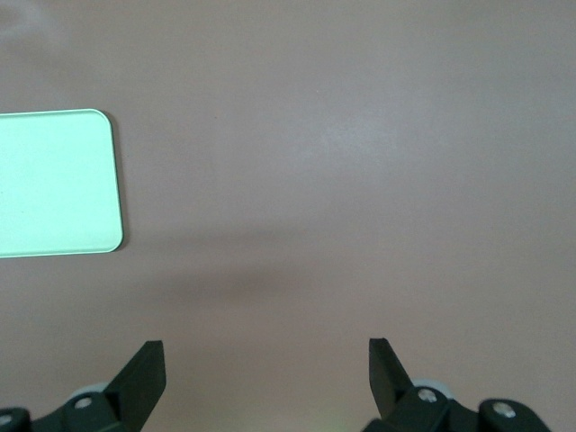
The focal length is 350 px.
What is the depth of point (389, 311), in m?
0.67
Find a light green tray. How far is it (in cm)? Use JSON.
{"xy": [58, 186], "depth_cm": 65.0}
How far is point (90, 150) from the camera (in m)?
0.64
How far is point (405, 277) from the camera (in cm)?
66.4
